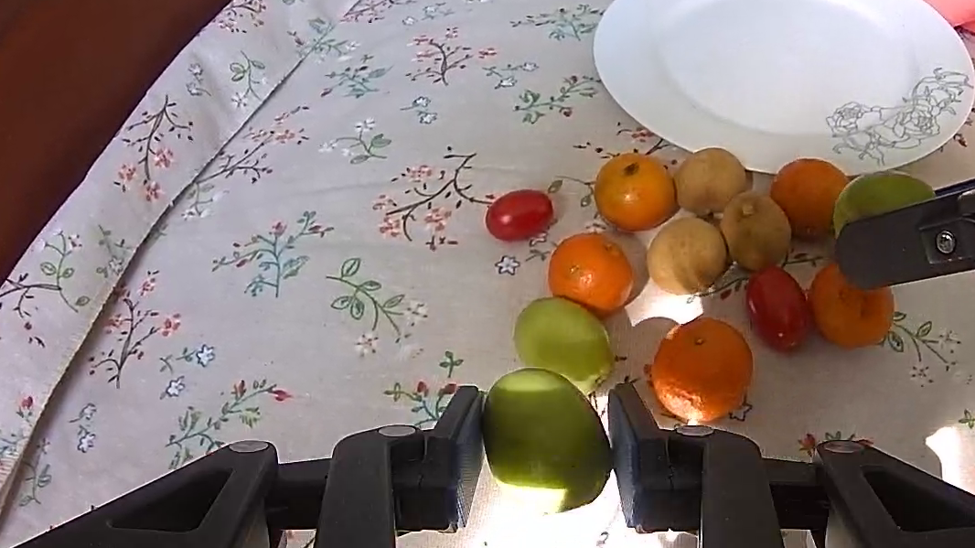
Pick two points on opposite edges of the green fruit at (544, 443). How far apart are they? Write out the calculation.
Physical span ≈ 3.2 cm
Edge pixels: (517, 370), (569, 508)
Apparent span = sqrt((569 - 517)^2 + (508 - 370)^2) = 147 px
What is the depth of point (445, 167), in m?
0.306
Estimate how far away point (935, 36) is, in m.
0.329
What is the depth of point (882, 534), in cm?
6.8
